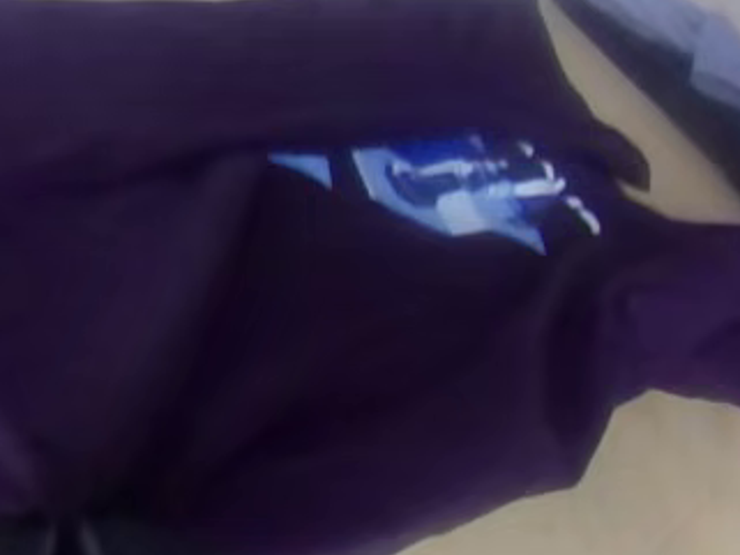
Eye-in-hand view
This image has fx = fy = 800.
Which object lies further away from the lens, the spot at pixel (162, 139) or the spot at pixel (616, 61)? Answer in a sentence. Answer: I think the spot at pixel (616, 61).
Which object lies further away from the lens, the spot at pixel (674, 81) or the spot at pixel (24, 19)? Answer in a sentence. Answer: I think the spot at pixel (674, 81).
Which object lies further away from the lens, the spot at pixel (554, 164) or the spot at pixel (706, 213)? Answer in a sentence. Answer: I think the spot at pixel (706, 213).
Camera distance of the spot at pixel (637, 10)? Use m. Answer in a sentence. Answer: I'd estimate 0.720 metres.
How much distance lies between the spot at pixel (637, 10) and the spot at pixel (162, 139), point to point? Use m. Tell me briefly. Answer: Around 0.563 metres, point to point.
Between the spot at pixel (554, 164) and the spot at pixel (24, 19), how far is it? Use m. Tell me briefly. Answer: Around 0.307 metres, point to point.
In three-dimensional space, how far apart are the spot at pixel (674, 81) and the spot at pixel (616, 61)? Use m. Tell me briefly. Answer: About 0.062 metres.
